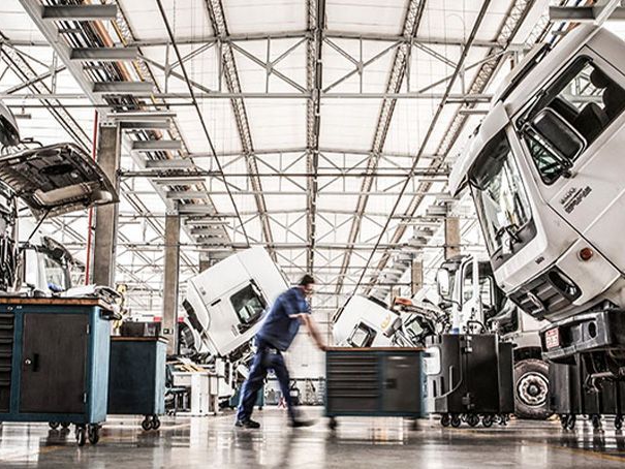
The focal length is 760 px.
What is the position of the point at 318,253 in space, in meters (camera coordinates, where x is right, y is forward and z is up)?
(0.23, 27.99, -0.70)

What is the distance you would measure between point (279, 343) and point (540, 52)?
12.8ft

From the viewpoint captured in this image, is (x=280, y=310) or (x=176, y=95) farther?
(x=176, y=95)

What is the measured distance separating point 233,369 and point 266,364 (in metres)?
8.55

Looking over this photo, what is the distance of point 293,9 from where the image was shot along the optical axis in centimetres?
1262

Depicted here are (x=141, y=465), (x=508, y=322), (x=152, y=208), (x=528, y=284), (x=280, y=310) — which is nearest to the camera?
(x=141, y=465)

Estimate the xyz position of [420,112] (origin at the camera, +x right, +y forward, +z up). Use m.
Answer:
(2.24, 15.74, 2.53)

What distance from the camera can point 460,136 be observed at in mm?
16676

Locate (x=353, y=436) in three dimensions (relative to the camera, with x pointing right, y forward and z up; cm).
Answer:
(41, 749, -199)

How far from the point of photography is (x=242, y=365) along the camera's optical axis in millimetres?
17522

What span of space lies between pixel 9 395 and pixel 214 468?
2.27 m

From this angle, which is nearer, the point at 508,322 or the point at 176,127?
the point at 508,322

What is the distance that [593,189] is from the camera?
5364 mm

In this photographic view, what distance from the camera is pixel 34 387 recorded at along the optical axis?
556 centimetres

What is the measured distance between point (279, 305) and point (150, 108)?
832cm

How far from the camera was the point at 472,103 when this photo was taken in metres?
14.0

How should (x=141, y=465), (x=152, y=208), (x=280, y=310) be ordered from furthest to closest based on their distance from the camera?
(x=152, y=208) > (x=280, y=310) > (x=141, y=465)

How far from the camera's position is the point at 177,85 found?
577 inches

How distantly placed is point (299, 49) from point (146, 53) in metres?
2.72

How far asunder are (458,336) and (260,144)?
406 inches

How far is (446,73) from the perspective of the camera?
1387 cm

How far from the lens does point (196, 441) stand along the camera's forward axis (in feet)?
20.6

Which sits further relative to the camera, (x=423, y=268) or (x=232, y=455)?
(x=423, y=268)
